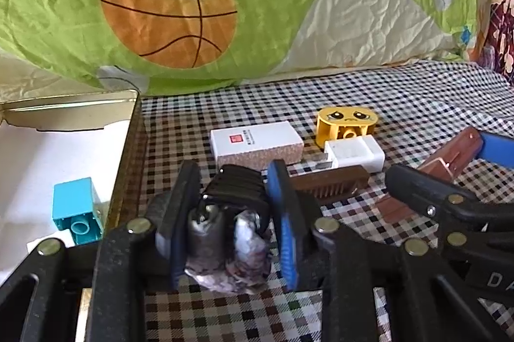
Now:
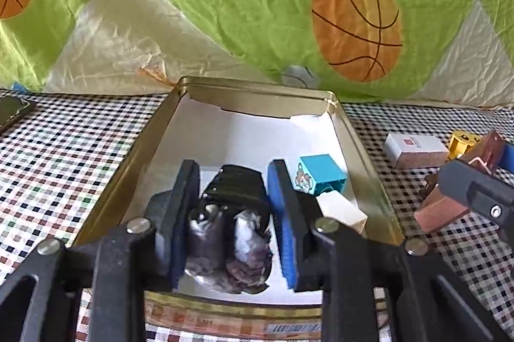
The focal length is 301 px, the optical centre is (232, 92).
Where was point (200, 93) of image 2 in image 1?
[13, 118]
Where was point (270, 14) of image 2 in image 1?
[56, 17]
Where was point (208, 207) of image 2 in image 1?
on the gripper
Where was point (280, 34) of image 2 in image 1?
[74, 36]
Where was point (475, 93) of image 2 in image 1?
[372, 50]
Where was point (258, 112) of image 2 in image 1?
[72, 128]
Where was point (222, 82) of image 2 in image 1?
[30, 101]
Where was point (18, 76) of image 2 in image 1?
out of view
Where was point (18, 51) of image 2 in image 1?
out of view
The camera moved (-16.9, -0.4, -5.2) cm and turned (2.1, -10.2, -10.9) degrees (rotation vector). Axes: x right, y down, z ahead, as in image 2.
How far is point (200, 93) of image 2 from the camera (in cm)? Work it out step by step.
Same point in image 1: (13, 118)
Lens distortion: too large to triangulate
Estimated depth ≈ 39.0 cm
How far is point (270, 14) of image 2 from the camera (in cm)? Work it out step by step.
Same point in image 1: (56, 17)
Lens distortion: too large to triangulate
Estimated depth ≈ 36.7 cm
